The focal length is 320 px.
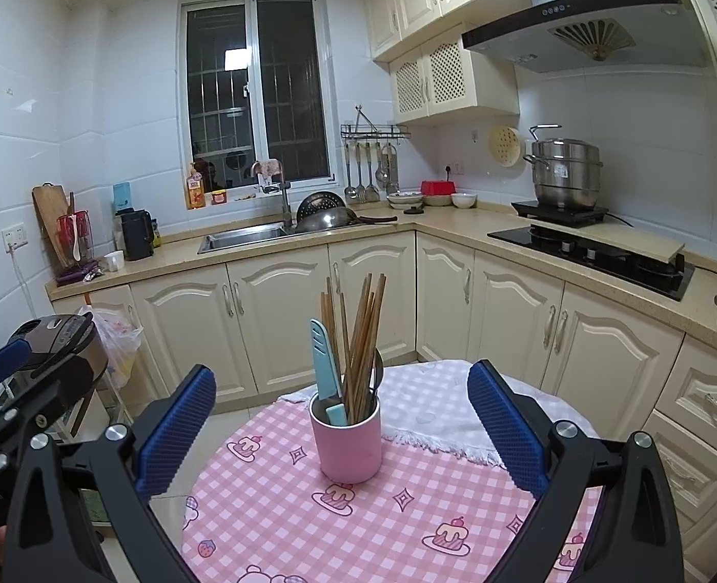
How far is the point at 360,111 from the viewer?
170.6 centimetres

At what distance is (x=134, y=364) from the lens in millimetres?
1125

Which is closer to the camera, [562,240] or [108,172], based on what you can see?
[562,240]

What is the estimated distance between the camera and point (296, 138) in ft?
5.609

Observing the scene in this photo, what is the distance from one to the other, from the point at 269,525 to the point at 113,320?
3.660 ft

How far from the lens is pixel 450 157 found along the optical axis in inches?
73.20

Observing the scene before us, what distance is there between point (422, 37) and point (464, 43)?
520 mm

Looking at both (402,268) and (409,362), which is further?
(409,362)

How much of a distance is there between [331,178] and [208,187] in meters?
0.742

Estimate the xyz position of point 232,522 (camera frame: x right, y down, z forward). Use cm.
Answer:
(-14.5, 27.9, 28.1)

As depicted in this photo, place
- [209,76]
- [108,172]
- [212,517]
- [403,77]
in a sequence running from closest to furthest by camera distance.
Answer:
1. [212,517]
2. [108,172]
3. [209,76]
4. [403,77]

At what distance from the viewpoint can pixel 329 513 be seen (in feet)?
1.004

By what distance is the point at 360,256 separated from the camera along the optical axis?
4.542 feet

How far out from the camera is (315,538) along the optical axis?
27.2cm

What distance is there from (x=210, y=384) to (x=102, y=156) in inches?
71.10

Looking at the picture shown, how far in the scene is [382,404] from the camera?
482mm

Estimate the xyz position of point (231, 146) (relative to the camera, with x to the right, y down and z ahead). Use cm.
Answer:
(-72.5, -82.9, 157.8)

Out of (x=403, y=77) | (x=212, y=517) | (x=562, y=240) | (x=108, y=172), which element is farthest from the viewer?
(x=403, y=77)

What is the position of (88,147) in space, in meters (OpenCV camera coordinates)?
(-1.353, -0.706, 1.028)

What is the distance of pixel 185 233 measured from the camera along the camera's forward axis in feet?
5.063

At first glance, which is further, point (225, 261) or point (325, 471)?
point (225, 261)

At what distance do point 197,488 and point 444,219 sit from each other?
144.3 centimetres

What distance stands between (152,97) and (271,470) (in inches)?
71.94
